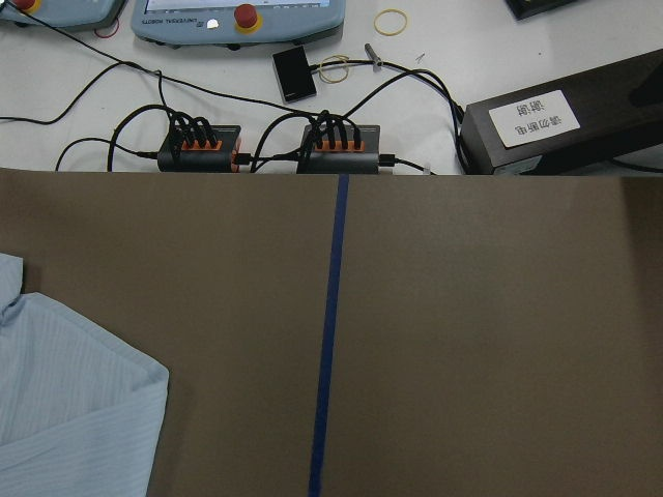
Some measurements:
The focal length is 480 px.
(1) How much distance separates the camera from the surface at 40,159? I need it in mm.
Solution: 641 millimetres.
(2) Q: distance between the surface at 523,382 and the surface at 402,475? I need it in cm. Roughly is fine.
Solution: approx 12 centimetres
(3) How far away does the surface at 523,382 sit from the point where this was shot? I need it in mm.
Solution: Looks like 386 millimetres.
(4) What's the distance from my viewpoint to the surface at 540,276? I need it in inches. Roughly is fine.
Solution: It's roughly 16 inches from the lens.
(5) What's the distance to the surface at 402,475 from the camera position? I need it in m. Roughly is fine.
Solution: It's roughly 0.37 metres from the lens.
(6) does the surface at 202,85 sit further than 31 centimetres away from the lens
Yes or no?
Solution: yes
